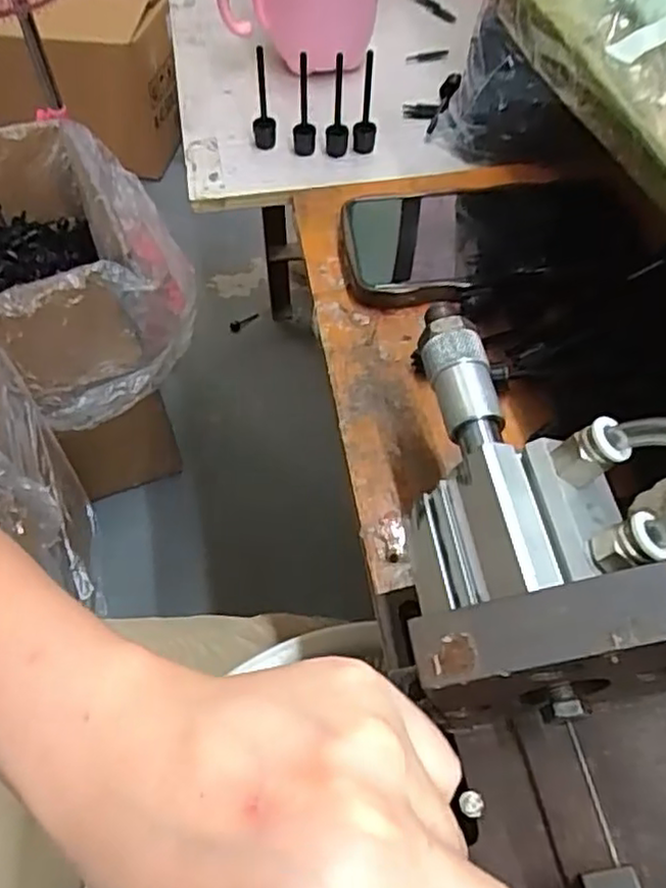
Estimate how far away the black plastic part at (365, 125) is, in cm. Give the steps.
Edges: (374, 53), (358, 154)
Physical size ≈ 6.4 cm
Size in pixels = sqrt((374 - 358)^2 + (154 - 53)^2) = 102 px
Focal length ≈ 700 px
Distance from the camera = focal length * physical size / size in pixels = 700 * 6.4 / 102 = 43.9 cm
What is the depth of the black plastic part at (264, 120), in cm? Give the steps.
Edges: (262, 46), (262, 150)
Physical size ≈ 6.6 cm
Size in pixels = 150 - 46 = 104 px
Distance from the camera = focal length * physical size / size in pixels = 700 * 6.6 / 104 = 44.4 cm
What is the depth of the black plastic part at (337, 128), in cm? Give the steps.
Edges: (336, 54), (336, 158)
Physical size ≈ 6.5 cm
Size in pixels = 158 - 54 = 104 px
Distance from the camera = focal length * physical size / size in pixels = 700 * 6.5 / 104 = 43.8 cm
